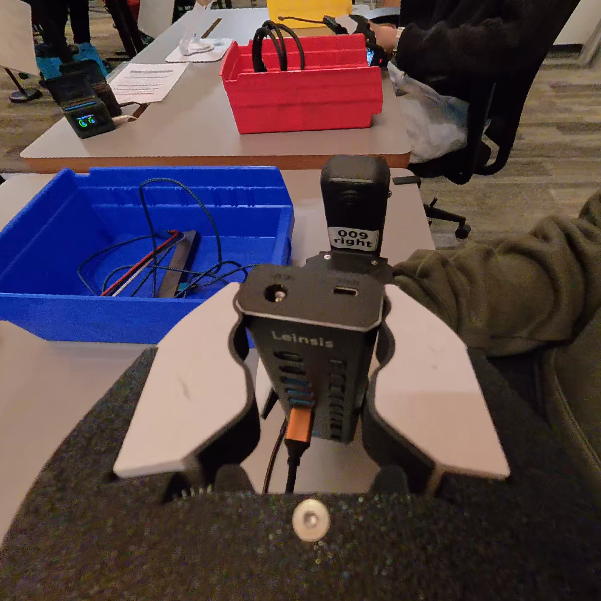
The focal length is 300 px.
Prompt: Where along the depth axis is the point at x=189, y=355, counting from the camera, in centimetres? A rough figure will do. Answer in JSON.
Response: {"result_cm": 9}

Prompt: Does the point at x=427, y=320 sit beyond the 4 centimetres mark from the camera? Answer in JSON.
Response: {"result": true}

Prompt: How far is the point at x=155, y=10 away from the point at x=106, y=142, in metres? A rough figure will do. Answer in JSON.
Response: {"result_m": 3.72}

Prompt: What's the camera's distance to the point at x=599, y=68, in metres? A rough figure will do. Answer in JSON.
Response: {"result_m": 2.70}

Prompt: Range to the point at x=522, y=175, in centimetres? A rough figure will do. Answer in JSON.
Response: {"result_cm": 176}

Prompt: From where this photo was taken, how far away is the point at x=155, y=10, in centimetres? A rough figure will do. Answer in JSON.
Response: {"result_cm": 317}

